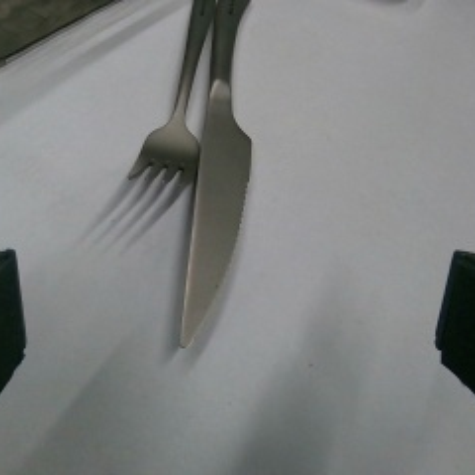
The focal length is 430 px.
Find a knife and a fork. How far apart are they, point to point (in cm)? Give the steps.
Knife: at (224, 141), depth ≈ 17.8 cm
Fork: at (169, 153), depth ≈ 17.4 cm
Gap across the image ≈ 2.3 cm
Depth gap = 17.8 − 17.4 = 0.4 cm
Distance = √(gap across the image² + depth gap²) = √(2.3² + 0.4²) = 2.3 cm
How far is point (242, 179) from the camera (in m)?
0.166
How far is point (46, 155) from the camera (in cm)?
17.0
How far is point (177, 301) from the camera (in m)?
0.138
